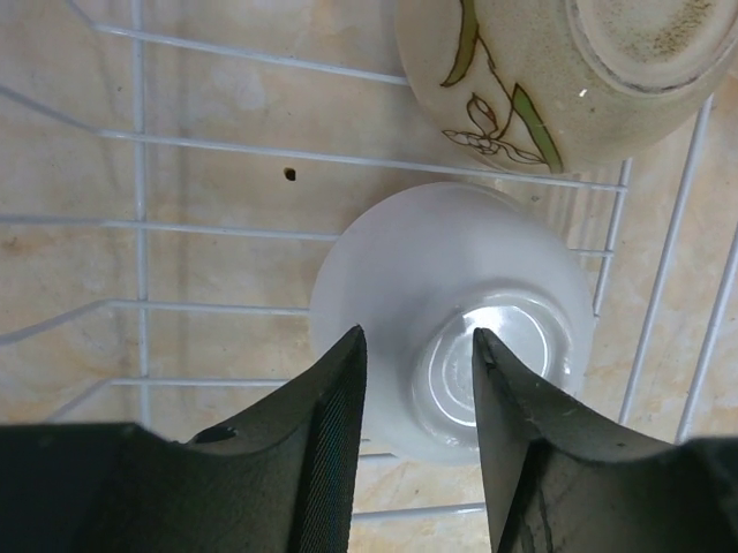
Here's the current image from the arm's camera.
Please say if the tan bowl seen at x=556, y=81 is on the left or right of the tool. right
Along the line the hand is pointing, how far ahead of the fingertips does the white bowl seen at x=443, y=265 lie in m? 0.020
How far past the fingertips, in the pointing direction, is the tan bowl seen at x=556, y=81 in m? 0.046
The gripper needs to line up with the white bowl seen at x=443, y=265; what side-to-side move does that take in m? 0.007 right
